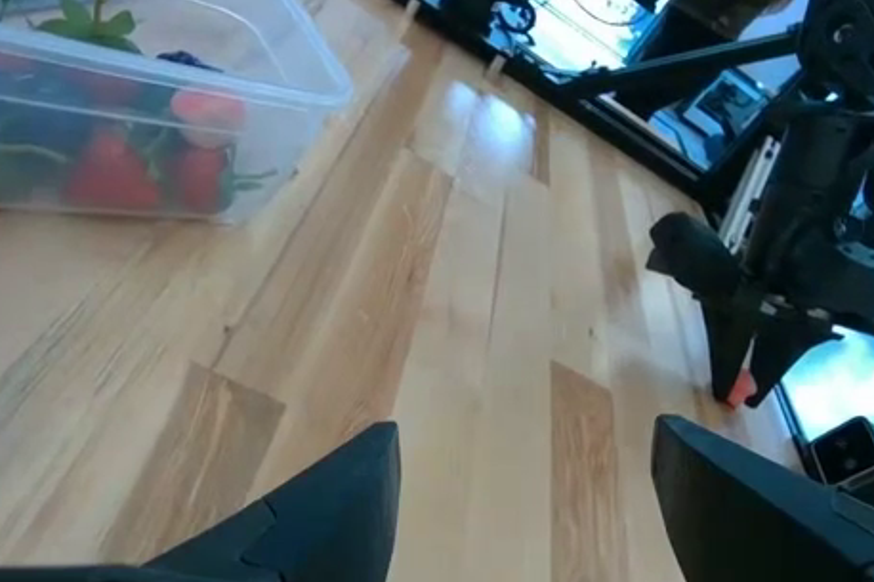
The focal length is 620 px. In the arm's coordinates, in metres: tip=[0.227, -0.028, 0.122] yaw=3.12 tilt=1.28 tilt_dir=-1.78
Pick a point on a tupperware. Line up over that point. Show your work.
Tupperware: pixel (12, 115)
Where the gripper would land: below the picture
Gap right in the picture ≈ -0.142 m
Gap up in the picture ≈ 0.127 m
Picture right, in the arm's axes = (cos(yaw), sin(yaw)) = (cos(3.12), sin(3.12)) = (-1.000, 0.022)
Picture up, in the arm's axes = (-sin(yaw), cos(yaw)) = (-0.022, -1.000)
Move = gap right · picture right + gap up · picture up = -0.142 · (-1.000, 0.022) + 0.127 · (-0.022, -1.000) = (0.139, -0.130) m
New position = tip + move = (0.227, -0.028) + (0.139, -0.130) = (0.366, -0.158) m
Length of the move = √(0.139² + (-0.130)²) = 0.190 m
Lined up already (within 0.02 m)? 0.190 ≥ 0.02, so no
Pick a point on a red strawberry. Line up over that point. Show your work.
Red strawberry: pixel (109, 186)
Where the gripper would land: below the picture
Gap right in the picture ≈ -0.116 m
Gap up in the picture ≈ 0.153 m
Picture right, in the arm's axes = (cos(yaw), sin(yaw)) = (cos(3.12), sin(3.12)) = (-1.000, 0.022)
Picture up, in the arm's axes = (-sin(yaw), cos(yaw)) = (-0.022, -1.000)
Move = gap right · picture right + gap up · picture up = -0.116 · (-1.000, 0.022) + 0.153 · (-0.022, -1.000) = (0.113, -0.156) m
New position = tip + move = (0.227, -0.028) + (0.113, -0.156) = (0.340, -0.184) m
Length of the move = √(0.113² + (-0.156)²) = 0.193 m
Lined up already (within 0.02 m)? 0.193 ≥ 0.02, so no
